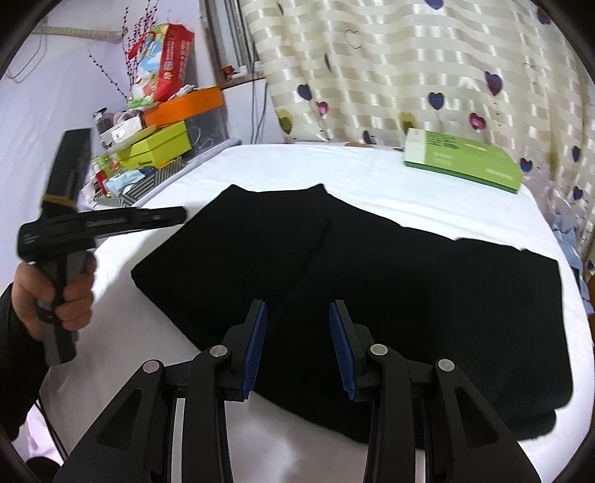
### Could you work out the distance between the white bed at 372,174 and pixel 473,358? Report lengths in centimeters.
30.7 centimeters

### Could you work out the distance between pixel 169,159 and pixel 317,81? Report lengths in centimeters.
45.8 centimeters

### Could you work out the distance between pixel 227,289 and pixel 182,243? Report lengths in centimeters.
11.1 centimeters

